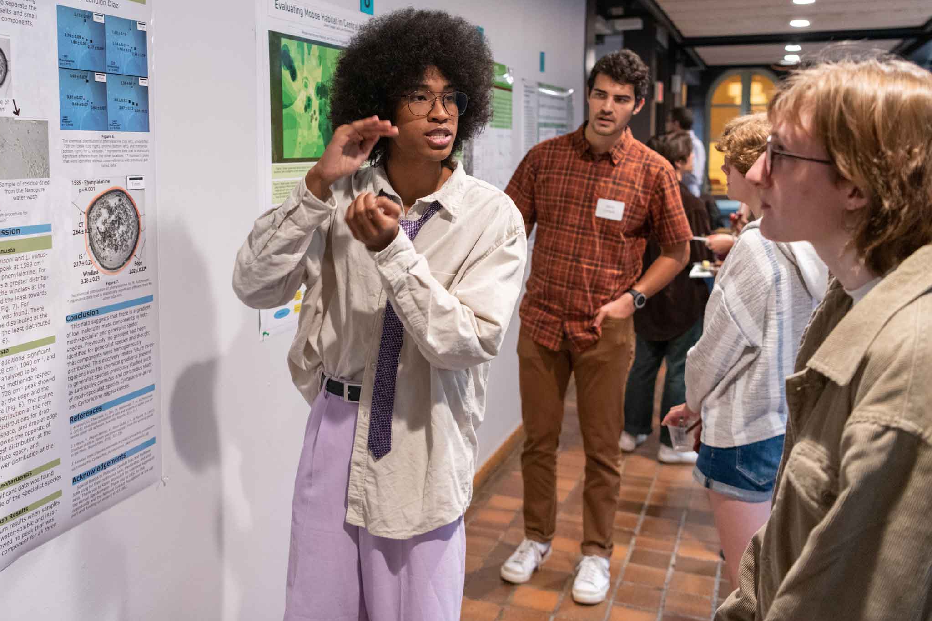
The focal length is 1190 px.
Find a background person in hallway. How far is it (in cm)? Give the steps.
Position in the image: (588, 302)
Endpoints: (575, 599), (623, 50)
Size in the image = √((623 − 575)² + (599 − 50)²) = 551 px
Physical size ≈ 180.0 cm
Distance = focal length × physical size ÷ size in the image = 1190 × 180.0 ÷ 551 = 388.7 cm
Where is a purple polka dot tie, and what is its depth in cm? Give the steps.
Position in the image: (390, 362)
Endpoints: (374, 455), (429, 205)
Size in the image = √((429 − 374)² + (455 − 205)²) = 256 px
Physical size ≈ 51.6 cm
Distance = focal length × physical size ÷ size in the image = 1190 × 51.6 ÷ 256 = 239.9 cm
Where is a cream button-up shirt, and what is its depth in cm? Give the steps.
Position in the image: (430, 312)
Endpoints: (368, 167), (433, 528)
Size in the image = √((433 − 368)² + (528 − 167)²) = 367 px
Physical size ≈ 74.1 cm
Distance = focal length × physical size ÷ size in the image = 1190 × 74.1 ÷ 367 = 240.3 cm
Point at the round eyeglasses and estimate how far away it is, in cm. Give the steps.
Position in the image: (429, 100)
Endpoints: (406, 102), (466, 102)
Size in the image = 466 − 406 = 60 px
Physical size ≈ 12.4 cm
Distance = focal length × physical size ÷ size in the image = 1190 × 12.4 ÷ 60 = 245.9 cm
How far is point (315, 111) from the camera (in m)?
3.332
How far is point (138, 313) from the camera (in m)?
2.616
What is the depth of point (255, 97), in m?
3.023
